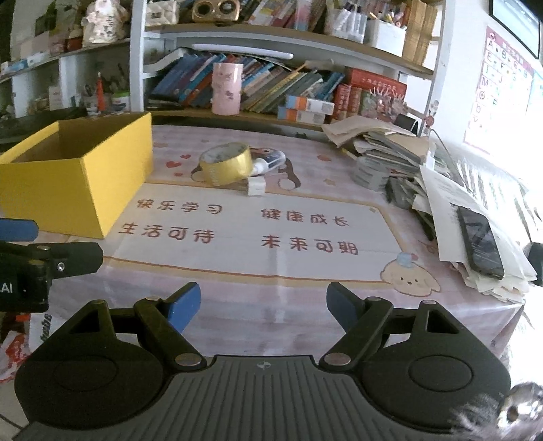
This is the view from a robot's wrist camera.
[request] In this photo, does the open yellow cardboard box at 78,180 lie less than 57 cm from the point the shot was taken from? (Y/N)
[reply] Y.
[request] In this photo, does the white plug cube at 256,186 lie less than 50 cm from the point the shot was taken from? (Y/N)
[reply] Y.
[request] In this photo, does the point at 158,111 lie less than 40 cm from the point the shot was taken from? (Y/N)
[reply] N.
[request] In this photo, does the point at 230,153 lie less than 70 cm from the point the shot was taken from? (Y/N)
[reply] Y.
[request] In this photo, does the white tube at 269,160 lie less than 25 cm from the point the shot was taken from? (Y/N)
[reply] N.
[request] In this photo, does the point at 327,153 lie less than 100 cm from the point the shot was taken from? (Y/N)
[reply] Y.
